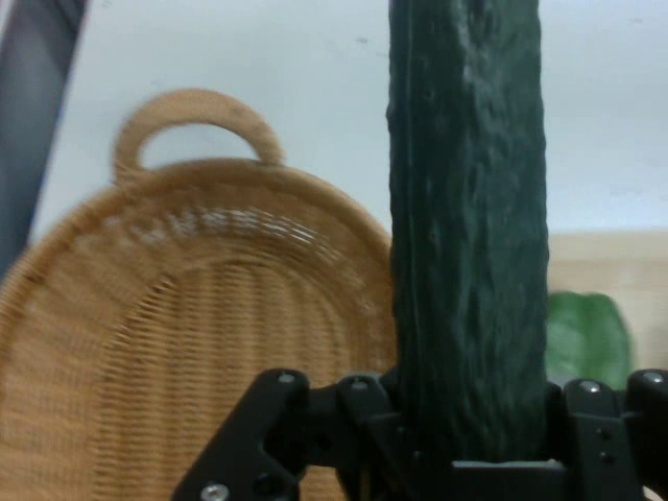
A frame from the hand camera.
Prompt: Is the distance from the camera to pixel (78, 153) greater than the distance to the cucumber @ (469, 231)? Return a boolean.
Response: true

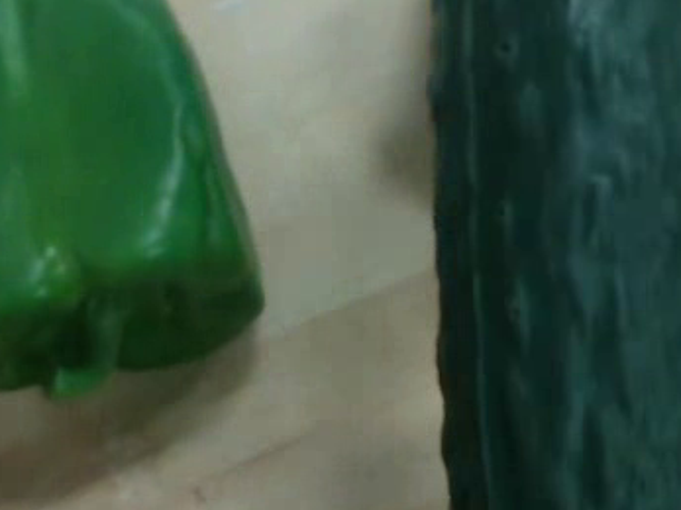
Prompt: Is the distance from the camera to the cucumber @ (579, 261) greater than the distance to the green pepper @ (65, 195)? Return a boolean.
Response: false

